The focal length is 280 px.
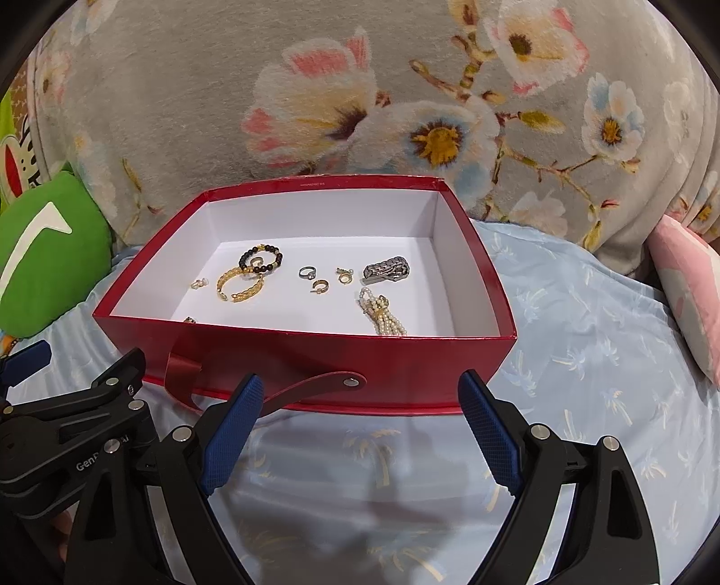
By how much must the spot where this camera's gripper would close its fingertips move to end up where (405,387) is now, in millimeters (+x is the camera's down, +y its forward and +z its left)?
(20, 49, -28)

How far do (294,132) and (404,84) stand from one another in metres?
0.15

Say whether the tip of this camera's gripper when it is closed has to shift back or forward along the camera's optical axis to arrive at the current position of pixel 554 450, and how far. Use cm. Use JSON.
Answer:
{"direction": "back", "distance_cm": 7.2}

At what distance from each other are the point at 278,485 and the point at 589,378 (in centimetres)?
31.9

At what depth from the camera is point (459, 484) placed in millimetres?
159

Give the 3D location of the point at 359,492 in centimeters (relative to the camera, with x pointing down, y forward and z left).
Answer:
(12.7, 15.5, 0.1)

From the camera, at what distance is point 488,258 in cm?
19.4

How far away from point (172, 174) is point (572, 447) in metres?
0.51

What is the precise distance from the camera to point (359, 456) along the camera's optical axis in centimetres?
17.7

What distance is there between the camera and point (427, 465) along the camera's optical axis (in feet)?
0.56

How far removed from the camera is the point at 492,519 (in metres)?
0.13

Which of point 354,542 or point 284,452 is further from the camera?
point 284,452

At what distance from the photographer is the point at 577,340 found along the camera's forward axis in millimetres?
266

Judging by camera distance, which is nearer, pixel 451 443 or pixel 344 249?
pixel 451 443

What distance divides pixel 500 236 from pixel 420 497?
33.6cm

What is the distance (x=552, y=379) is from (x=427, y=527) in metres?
0.19

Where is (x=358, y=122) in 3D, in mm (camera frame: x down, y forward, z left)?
(-232, 307, 4)

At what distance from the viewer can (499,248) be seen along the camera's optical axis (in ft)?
1.11

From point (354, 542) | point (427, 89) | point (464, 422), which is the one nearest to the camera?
point (354, 542)

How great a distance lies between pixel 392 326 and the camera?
25.9 cm

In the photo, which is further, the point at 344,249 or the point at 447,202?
the point at 344,249

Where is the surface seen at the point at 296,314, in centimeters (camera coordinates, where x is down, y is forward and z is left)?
(1.3, 28.1, 6.7)

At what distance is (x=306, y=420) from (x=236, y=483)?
76 mm

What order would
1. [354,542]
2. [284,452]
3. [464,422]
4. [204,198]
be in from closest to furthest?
[354,542], [284,452], [464,422], [204,198]

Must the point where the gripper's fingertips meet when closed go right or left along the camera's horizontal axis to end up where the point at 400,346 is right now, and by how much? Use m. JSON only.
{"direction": "right", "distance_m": 0.020}

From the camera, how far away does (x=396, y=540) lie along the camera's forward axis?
0.13 m

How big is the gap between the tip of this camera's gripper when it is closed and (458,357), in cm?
6.1
